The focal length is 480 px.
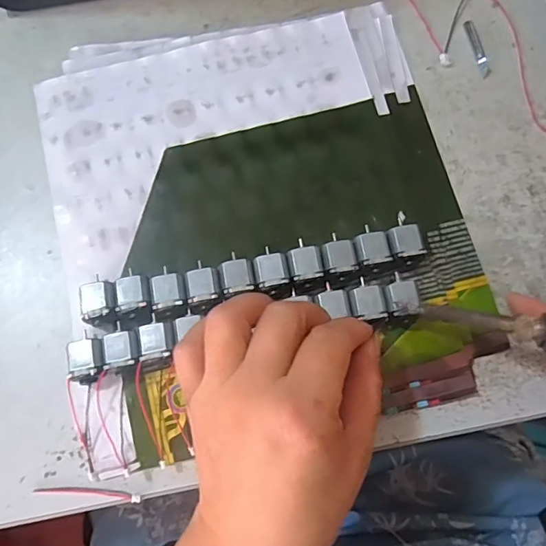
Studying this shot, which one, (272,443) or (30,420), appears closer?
(272,443)

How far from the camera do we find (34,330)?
0.919ft

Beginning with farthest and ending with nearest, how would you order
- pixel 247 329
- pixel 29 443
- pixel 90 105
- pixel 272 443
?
pixel 90 105 → pixel 29 443 → pixel 247 329 → pixel 272 443

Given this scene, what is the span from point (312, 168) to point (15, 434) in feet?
0.754

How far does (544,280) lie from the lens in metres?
0.285

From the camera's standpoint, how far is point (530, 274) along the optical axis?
0.286 m

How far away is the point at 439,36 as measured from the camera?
0.324 metres

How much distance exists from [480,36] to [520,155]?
3.46 inches

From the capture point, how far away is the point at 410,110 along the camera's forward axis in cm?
31.1

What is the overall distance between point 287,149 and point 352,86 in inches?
2.40

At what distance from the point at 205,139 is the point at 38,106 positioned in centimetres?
11.2

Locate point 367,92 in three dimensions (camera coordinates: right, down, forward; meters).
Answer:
(0.061, -0.116, 0.310)

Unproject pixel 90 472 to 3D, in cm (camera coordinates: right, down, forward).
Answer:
(-9.9, 10.8, 25.9)

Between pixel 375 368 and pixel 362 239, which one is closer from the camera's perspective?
pixel 375 368

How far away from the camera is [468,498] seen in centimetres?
40.0

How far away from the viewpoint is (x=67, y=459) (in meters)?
0.262

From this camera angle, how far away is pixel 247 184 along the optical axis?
0.295m

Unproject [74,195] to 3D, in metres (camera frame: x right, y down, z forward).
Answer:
(-0.122, -0.047, 0.295)

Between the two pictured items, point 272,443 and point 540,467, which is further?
point 540,467

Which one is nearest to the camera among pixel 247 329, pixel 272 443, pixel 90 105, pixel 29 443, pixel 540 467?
pixel 272 443

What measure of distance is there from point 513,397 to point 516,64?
21.7 centimetres

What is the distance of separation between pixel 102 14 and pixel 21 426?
0.274 m

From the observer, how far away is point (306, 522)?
0.191 metres
